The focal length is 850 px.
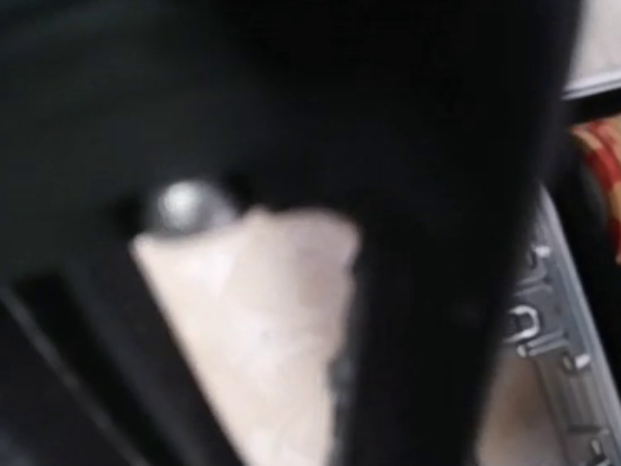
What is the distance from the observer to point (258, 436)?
0.21m

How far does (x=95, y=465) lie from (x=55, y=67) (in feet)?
0.13

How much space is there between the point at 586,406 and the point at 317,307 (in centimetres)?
7.5

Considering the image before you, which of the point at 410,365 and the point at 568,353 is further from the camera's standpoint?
the point at 568,353

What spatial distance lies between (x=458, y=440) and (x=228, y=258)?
0.550ft

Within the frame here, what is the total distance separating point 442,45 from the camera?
0.147 feet

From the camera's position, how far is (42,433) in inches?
2.72

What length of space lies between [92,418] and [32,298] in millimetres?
13

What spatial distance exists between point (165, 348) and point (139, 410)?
1.1 cm

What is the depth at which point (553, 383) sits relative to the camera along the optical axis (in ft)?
0.73

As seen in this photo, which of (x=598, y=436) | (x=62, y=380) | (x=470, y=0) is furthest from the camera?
(x=598, y=436)

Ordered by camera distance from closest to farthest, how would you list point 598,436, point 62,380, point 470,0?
point 470,0 → point 62,380 → point 598,436

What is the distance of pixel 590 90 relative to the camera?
222 millimetres

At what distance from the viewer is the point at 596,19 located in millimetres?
267

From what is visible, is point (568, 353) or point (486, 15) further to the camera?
point (568, 353)

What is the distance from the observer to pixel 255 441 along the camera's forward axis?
0.21 meters

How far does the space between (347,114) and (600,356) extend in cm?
17.6

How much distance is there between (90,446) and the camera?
74mm

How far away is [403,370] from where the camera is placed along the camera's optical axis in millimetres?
56

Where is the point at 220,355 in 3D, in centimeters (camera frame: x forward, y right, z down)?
(21.7, -2.3, 3.2)

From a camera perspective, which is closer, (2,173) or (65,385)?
(2,173)

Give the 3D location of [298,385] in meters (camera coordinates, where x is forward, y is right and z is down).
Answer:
(0.220, -0.003, 0.040)

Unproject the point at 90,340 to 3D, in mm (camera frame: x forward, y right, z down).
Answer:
(83, -22, 11)
